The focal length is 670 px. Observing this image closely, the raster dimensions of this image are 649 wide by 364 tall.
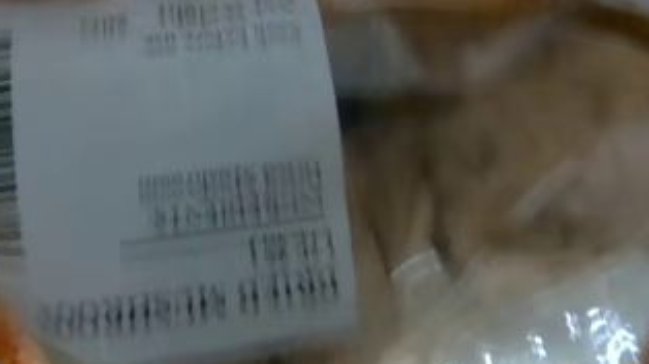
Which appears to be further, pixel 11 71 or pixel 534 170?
pixel 534 170

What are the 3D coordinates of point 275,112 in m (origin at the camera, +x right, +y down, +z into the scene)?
(-0.005, -0.007, 0.066)

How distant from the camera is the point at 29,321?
6.5cm

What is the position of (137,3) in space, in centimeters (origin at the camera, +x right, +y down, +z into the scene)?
(-1.9, -1.8, 6.5)

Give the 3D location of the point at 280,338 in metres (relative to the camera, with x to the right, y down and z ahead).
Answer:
(-0.005, 0.016, 0.070)

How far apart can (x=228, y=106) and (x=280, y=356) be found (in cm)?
2.6

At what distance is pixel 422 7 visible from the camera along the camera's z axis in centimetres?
7.3

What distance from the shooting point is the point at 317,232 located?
0.224 feet

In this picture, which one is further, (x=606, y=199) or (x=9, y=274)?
(x=606, y=199)

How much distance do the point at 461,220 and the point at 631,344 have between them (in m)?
0.056

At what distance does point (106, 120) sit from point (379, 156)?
29 mm

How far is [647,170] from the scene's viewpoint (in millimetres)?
90

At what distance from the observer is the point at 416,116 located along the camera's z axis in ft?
0.250

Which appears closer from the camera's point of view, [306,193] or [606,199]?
[306,193]

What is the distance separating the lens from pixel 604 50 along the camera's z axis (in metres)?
0.079

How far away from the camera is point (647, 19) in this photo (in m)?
0.080

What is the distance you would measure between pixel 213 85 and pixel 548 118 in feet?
0.133

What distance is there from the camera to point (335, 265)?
0.069 m

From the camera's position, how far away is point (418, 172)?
3.06 inches
